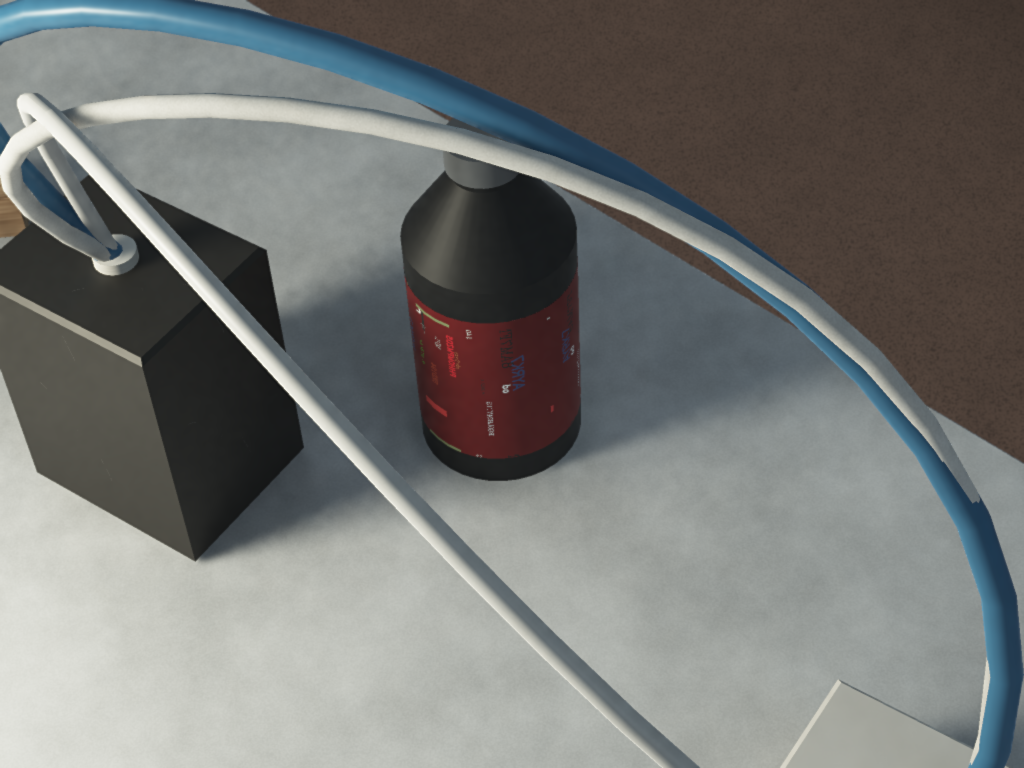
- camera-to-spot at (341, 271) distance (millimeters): 895
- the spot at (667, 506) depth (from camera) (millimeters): 794
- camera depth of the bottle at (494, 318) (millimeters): 733
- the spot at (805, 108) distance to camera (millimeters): 1904
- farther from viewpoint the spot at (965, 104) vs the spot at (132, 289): spot at (965, 104)
